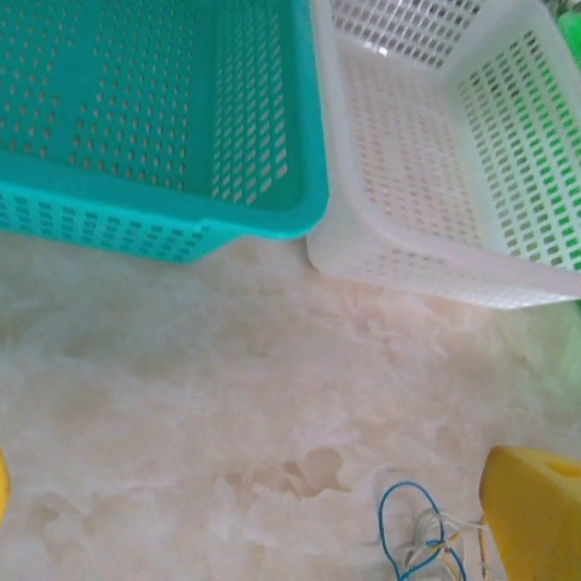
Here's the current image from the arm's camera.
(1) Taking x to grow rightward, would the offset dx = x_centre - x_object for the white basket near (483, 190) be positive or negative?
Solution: Negative.
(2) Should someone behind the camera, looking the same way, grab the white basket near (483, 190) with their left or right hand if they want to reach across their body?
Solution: Left.
